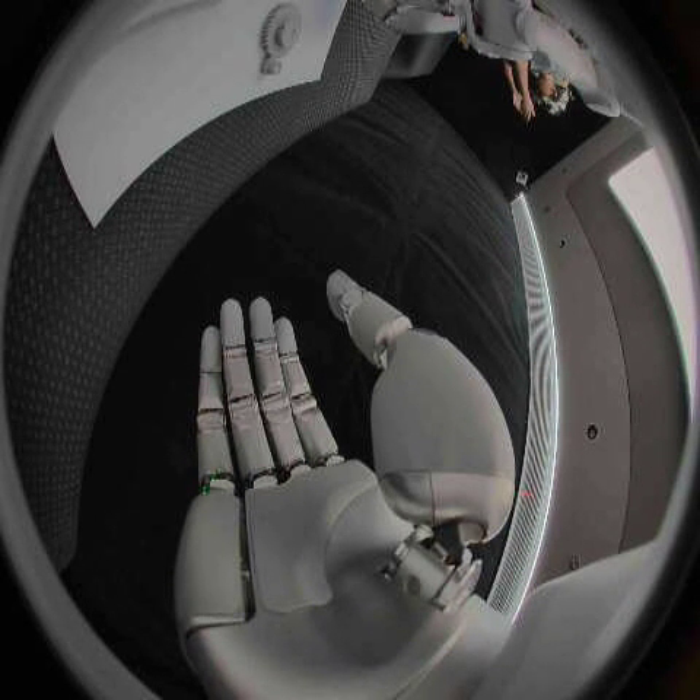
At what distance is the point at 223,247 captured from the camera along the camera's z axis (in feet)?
0.781

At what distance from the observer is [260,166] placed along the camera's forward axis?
0.879 ft

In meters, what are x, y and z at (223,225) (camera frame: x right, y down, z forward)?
(-0.184, -0.151, 0.241)

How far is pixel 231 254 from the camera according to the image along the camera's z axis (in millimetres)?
241

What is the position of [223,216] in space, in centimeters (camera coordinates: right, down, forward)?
(-18.8, -16.5, 24.3)

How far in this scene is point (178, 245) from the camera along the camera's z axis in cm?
19.2

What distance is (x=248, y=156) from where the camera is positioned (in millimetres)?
222

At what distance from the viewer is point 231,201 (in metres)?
0.250

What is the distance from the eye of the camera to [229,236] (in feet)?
0.798

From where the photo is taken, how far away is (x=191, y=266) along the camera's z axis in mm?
216

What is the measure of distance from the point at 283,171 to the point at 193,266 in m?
0.210

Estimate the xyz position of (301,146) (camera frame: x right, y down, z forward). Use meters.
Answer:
(-0.089, -0.334, 0.313)

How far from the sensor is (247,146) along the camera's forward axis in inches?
8.00
